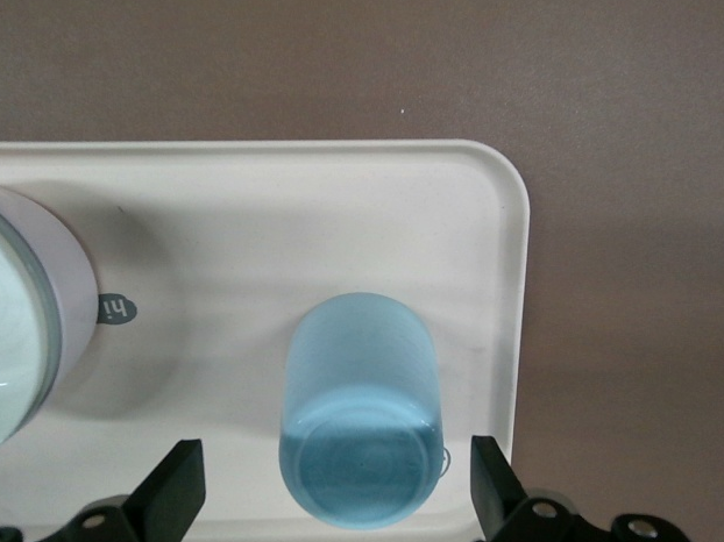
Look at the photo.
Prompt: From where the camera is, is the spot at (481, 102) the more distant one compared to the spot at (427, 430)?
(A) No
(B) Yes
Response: (B)

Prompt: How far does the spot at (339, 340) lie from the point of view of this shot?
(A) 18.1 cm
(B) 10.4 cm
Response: (A)

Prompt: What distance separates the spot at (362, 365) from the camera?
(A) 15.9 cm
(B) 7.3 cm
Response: (A)

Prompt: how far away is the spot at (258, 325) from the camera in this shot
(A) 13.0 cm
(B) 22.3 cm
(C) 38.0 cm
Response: (B)

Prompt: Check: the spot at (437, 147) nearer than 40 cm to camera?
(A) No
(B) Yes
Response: (B)

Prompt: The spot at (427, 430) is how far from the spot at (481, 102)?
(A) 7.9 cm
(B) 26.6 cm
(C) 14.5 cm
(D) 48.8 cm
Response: (C)

